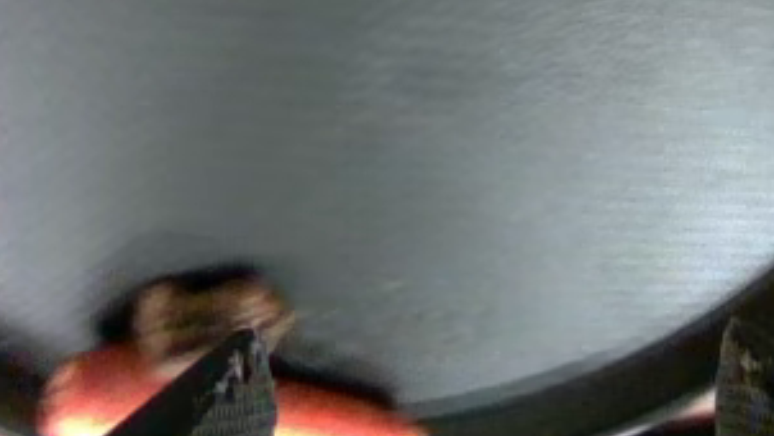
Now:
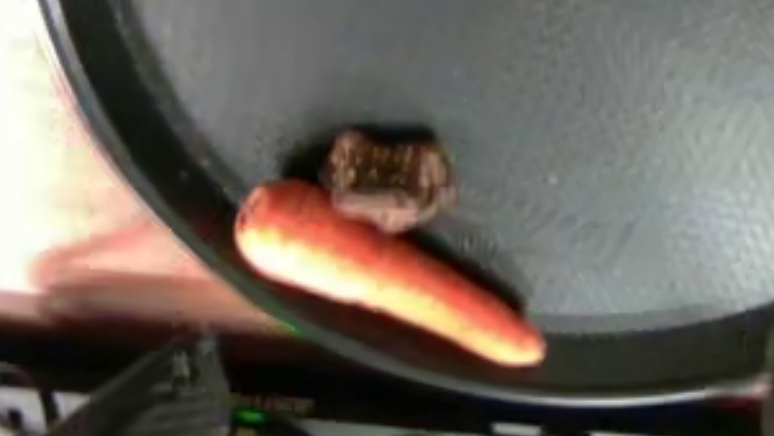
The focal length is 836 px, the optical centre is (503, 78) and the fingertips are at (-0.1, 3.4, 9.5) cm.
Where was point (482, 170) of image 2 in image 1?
[314, 291]
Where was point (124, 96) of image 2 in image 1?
out of view
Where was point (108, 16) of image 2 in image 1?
out of view
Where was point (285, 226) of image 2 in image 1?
[98, 405]
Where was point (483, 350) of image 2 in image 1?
out of view
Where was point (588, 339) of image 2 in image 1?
[471, 414]
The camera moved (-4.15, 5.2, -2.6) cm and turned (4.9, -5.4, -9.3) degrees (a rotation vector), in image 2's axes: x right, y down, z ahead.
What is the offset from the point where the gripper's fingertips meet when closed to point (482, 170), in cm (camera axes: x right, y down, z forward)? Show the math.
Match in image 1: (314, 291)
Lens distortion: small
With the camera's turn undone = (314, 291) rotated by (-4.9, 5.4, 9.3) degrees = (354, 336)
Disparity in y = 336 - 170 = 166 px
Pixels from centre = 336 - 78 = 258 px
Depth = (focal length * move down - pixels from centre * move ahead) / disparity = (836 * 5.2 - 258 * (-2.6)) / 166 = (4347.2 - (-670.8)) / 166 = 5018 / 166 = 30.2 cm
Right of the camera = (x - centre x) * depth / focal length = (482 - 503) * 30.2 / 836 = -0.8 cm
Down from the camera = (y - centre y) * depth / focal length = (170 - 78) * 30.2 / 836 = 3.3 cm
From the fingertips = (right, down, depth) - fingertips = (-0.8, 3.3, 30.2) - (-0.1, 3.4, 9.5) = (-0.7, -0.1, 20.7) cm
If I closed now, would that point be between the fingertips? no
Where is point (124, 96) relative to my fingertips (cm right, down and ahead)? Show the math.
Match in image 1: out of view, so can't triangulate
Estimated depth ≈ 26.7 cm
Right of the camera = (x - centre x) * depth / focal length = (124 - 503) * 26.7 / 836 = -12.1 cm
Down from the camera = (y - centre y) * depth / focal length = (96 - 78) * 26.7 / 836 = 0.6 cm
From the fingertips = (right, down, depth) - fingertips = (-12.1, 0.6, 26.7) - (-0.1, 3.4, 9.5) = (-12.0, -2.8, 17.2) cm
If I closed now, would that point be between the fingertips? no
